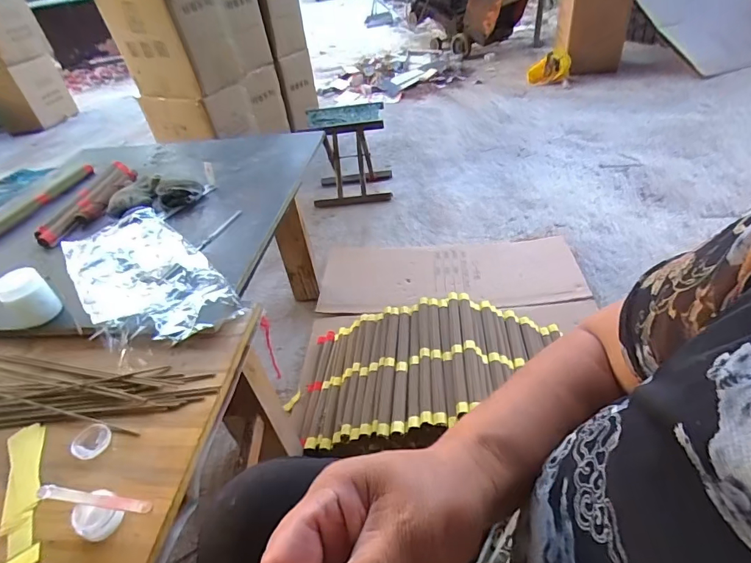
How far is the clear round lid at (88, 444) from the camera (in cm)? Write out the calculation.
Edges: (107, 426), (76, 457)
Real span ≈ 4.9 cm
Span in pixels = sqrt((107 - 76)^2 + (457 - 426)^2) = 44 px
Focal length ≈ 430 px
Distance from the camera = focal length * real span / span in pixels = 430 * 4.9 / 44 = 47.9 cm
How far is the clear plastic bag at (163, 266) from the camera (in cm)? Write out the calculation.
Edges: (83, 310), (204, 254)
Real span ≈ 20.8 cm
Span in pixels = sqrt((204 - 83)^2 + (310 - 254)^2) = 133 px
Distance from the camera = focal length * real span / span in pixels = 430 * 20.8 / 133 = 67.2 cm
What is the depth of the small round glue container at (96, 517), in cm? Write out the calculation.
Edges: (73, 530), (114, 495)
Real span ≈ 4.9 cm
Span in pixels = sqrt((114 - 73)^2 + (530 - 495)^2) = 54 px
Distance from the camera = focal length * real span / span in pixels = 430 * 4.9 / 54 = 39.0 cm
